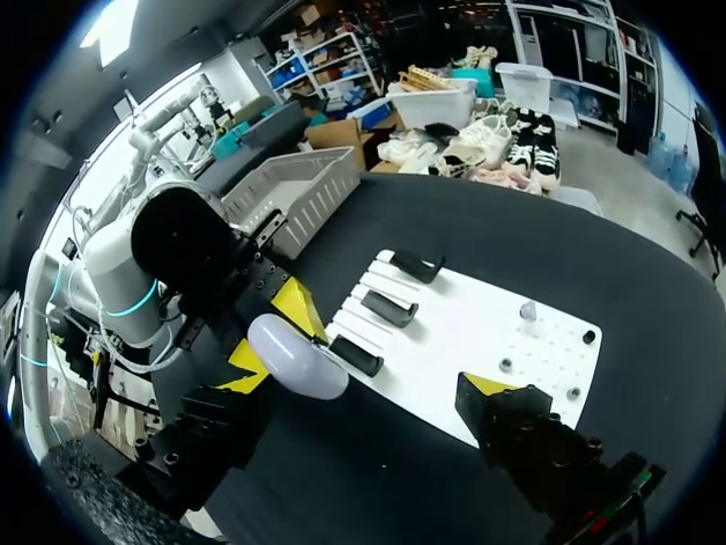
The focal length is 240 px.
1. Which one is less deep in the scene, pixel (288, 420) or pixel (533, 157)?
pixel (288, 420)
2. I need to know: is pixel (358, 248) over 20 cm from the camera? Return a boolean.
true
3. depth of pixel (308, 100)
~318.6 cm
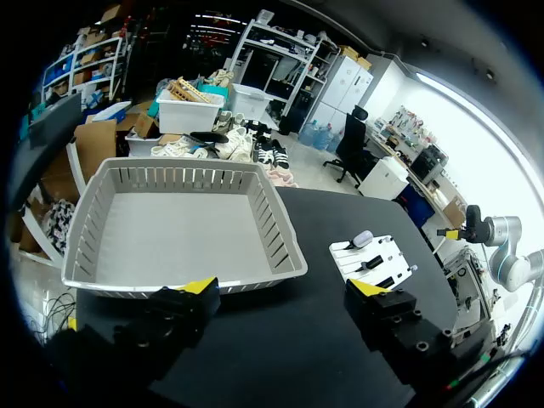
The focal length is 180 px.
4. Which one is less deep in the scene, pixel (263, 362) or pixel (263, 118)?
pixel (263, 362)
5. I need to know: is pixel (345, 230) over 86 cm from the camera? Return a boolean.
false
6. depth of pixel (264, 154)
~92.7 cm
